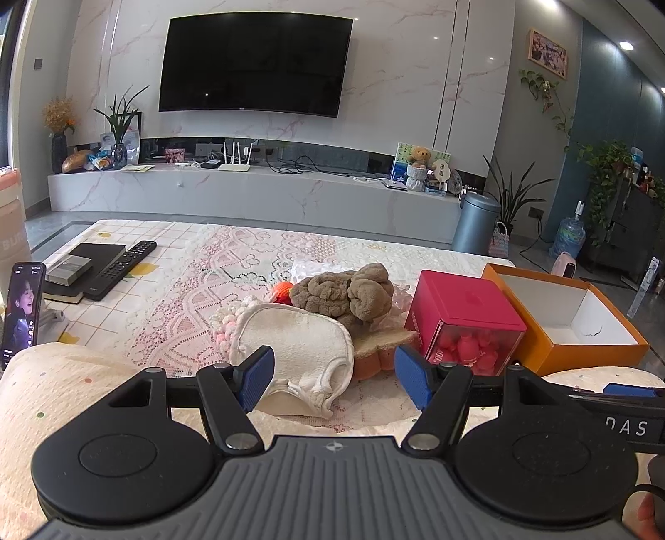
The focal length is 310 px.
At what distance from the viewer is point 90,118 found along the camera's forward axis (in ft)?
5.284

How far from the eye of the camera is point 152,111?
1684 mm

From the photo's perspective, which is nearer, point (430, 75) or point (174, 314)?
point (174, 314)

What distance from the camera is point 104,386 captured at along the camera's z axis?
0.154m

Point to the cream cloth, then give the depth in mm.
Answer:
(299, 347), 325 mm

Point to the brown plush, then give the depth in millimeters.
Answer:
(344, 293), 379 millimeters

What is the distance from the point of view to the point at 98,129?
5.487 ft

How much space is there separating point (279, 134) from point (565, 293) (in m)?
1.871

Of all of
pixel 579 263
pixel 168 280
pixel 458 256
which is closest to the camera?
pixel 168 280

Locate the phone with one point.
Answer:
(20, 307)

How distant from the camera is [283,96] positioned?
164.4cm

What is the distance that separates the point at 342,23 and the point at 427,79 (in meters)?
0.665

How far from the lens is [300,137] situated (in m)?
1.878

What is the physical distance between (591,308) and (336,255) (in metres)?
0.566

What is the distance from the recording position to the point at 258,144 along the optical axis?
188.7 centimetres

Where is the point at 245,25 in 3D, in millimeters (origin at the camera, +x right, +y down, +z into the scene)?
(-544, -1564, 1378)

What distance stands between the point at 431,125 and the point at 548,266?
4.488 ft

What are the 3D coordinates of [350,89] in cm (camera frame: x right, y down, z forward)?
(10.8, -120.9, 171.9)

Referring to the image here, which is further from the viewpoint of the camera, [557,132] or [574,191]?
[574,191]

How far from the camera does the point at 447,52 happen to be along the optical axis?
1569mm
